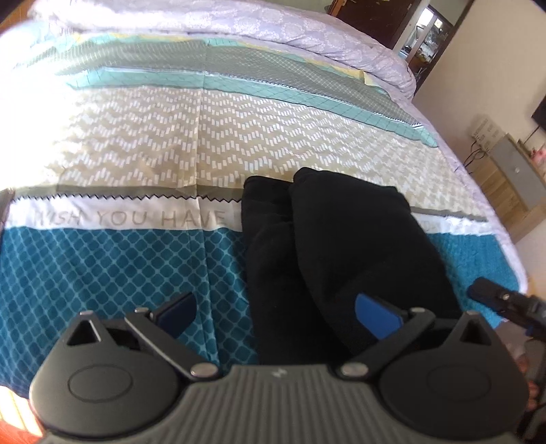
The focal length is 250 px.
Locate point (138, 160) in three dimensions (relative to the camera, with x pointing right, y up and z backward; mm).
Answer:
(-160, 84, -247)

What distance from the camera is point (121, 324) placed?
8.0 cm

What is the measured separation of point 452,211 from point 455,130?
1.527 m

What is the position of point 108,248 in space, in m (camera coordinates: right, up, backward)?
(-0.144, -0.011, -0.179)

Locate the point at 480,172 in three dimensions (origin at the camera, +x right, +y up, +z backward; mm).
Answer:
(1084, 333, -1023)

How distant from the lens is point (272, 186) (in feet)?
0.830

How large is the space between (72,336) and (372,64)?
120.6 cm

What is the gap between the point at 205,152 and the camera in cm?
29.0

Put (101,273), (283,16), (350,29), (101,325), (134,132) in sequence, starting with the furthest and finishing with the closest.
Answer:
(350,29), (283,16), (134,132), (101,273), (101,325)

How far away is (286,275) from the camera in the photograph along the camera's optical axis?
0.625ft

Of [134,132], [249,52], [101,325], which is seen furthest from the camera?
[249,52]

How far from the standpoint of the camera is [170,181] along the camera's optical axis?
0.807 ft

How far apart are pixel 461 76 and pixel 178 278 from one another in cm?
220.0

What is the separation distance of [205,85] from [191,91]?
40 millimetres

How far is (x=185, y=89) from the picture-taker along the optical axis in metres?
0.369

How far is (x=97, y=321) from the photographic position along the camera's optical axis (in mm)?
73

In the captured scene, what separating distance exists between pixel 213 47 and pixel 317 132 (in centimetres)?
42.8

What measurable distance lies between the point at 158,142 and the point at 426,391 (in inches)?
13.10

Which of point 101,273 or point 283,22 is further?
point 283,22

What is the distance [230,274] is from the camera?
8.09 inches

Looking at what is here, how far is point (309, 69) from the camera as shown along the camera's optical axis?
58.9cm

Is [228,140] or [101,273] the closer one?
[101,273]

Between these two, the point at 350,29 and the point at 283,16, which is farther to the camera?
the point at 350,29
